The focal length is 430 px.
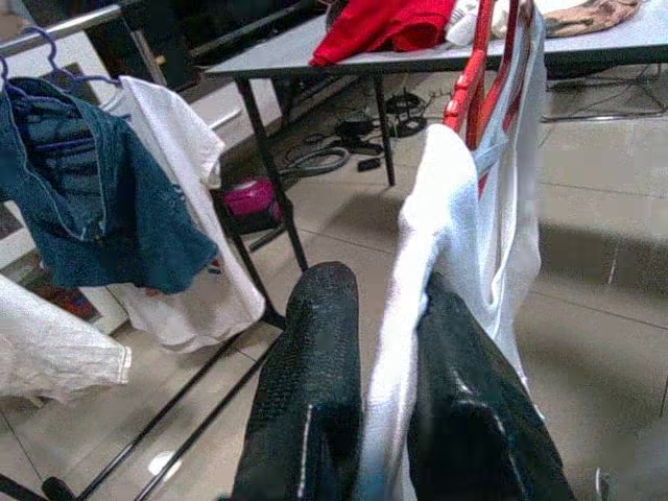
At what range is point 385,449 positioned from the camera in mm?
65

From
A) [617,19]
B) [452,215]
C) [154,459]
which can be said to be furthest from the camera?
[154,459]

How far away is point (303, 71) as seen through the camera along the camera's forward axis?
832 mm

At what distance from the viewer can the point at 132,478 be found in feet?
3.26

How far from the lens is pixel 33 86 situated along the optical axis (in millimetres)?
693

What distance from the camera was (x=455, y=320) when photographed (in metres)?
0.07

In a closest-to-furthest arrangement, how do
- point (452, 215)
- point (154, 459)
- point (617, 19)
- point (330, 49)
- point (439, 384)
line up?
point (439, 384), point (452, 215), point (617, 19), point (330, 49), point (154, 459)

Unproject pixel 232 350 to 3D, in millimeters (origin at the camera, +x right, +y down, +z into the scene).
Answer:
(-305, 283, 1221)

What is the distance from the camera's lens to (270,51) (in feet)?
3.40

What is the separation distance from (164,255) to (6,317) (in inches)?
11.36

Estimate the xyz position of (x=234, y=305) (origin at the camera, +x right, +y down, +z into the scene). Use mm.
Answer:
(-253, 130, 1032)

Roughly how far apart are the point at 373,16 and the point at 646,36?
41.9 cm

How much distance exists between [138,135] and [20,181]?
0.21 meters

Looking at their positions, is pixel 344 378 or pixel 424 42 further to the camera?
pixel 424 42

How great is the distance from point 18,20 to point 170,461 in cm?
118.9

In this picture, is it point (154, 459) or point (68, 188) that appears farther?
point (154, 459)

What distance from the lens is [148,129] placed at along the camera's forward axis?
0.80 metres

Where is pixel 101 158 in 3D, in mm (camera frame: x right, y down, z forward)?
(-395, -157, 704)

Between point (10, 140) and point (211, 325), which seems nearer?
point (10, 140)

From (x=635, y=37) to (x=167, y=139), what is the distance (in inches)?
29.80

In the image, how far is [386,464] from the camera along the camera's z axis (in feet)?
0.21

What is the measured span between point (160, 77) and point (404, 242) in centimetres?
93.0

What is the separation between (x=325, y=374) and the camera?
0.198 ft
